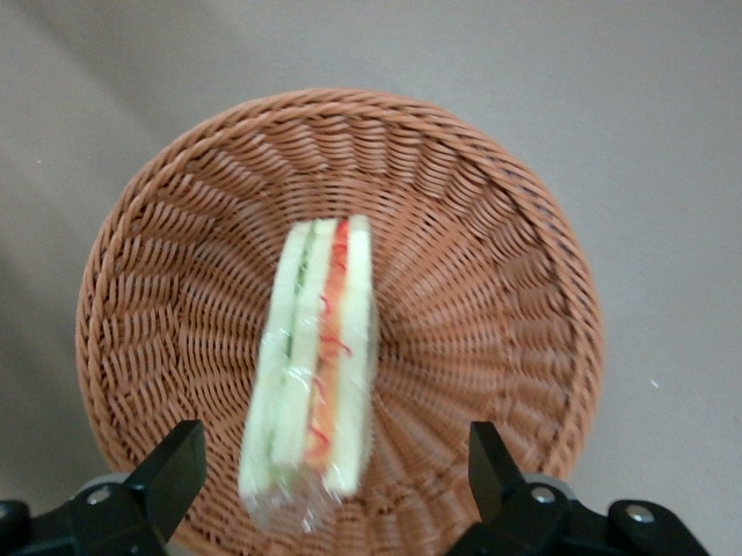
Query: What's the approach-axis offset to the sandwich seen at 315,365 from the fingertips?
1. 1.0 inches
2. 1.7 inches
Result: 2. 1.7 inches
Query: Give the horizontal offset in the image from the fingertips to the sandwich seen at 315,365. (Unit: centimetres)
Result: Left by 1.4 centimetres.
